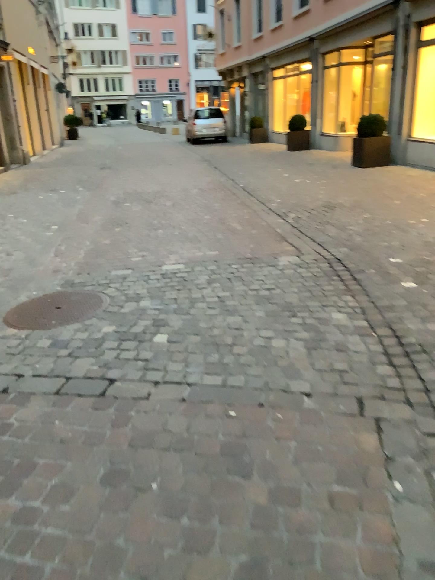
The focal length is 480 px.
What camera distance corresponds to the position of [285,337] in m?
2.80

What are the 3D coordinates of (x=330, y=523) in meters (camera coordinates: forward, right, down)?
(1.54, 0.36, 0.76)

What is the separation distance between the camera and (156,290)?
3.64 m

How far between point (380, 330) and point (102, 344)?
65.1 inches

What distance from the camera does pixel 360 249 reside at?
4.38 meters

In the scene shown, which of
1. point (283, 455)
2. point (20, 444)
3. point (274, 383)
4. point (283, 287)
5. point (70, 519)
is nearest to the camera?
point (70, 519)

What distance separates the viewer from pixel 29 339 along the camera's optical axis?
2963mm

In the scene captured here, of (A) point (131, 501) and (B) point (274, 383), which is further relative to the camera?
(B) point (274, 383)

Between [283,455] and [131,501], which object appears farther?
[283,455]

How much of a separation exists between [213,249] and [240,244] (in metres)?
0.28

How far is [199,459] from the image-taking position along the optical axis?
1830 mm

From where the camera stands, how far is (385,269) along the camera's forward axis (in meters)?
3.87

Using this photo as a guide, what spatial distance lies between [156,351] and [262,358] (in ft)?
1.97

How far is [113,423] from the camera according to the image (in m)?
2.08

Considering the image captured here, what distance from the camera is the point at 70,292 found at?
12.2 feet

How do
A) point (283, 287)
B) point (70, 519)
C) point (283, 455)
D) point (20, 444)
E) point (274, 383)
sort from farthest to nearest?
1. point (283, 287)
2. point (274, 383)
3. point (20, 444)
4. point (283, 455)
5. point (70, 519)

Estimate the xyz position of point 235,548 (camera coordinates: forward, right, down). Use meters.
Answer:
(1.43, 0.06, 0.79)

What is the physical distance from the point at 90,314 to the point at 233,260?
1.45 meters

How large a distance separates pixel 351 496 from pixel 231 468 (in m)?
0.43

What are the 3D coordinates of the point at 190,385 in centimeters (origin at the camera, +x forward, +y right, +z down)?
(236, -13, 50)

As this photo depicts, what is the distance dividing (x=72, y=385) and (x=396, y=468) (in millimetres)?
1536

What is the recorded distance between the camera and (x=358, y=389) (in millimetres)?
2277
